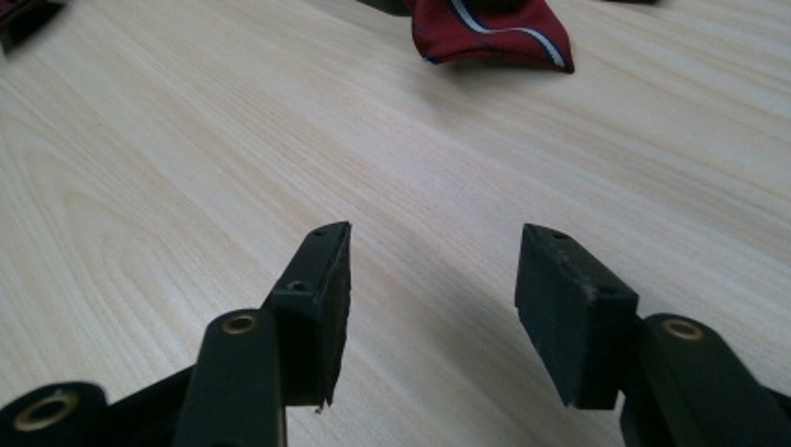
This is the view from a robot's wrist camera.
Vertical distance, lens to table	13.7 cm
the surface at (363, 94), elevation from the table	0.0 cm
